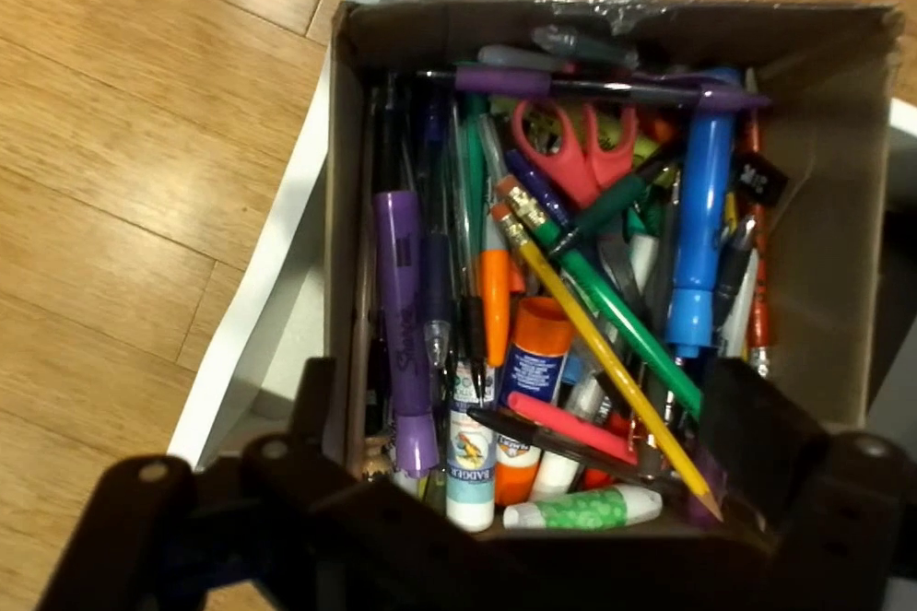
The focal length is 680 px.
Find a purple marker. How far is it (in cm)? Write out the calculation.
Pixel: (404, 324)
Opposite edges: (394, 190), (416, 481)
Size in the image = √((416 − 394)² + (481 − 190)²) = 292 px
Real size ≈ 12.1 cm
Depth = focal length × real size ÷ size in the image = 680 × 12.1 ÷ 292 = 28.2 cm
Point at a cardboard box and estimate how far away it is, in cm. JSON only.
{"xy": [832, 251], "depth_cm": 26.5}
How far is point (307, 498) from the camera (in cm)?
10.0
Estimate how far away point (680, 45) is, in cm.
26.5
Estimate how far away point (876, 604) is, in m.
0.073
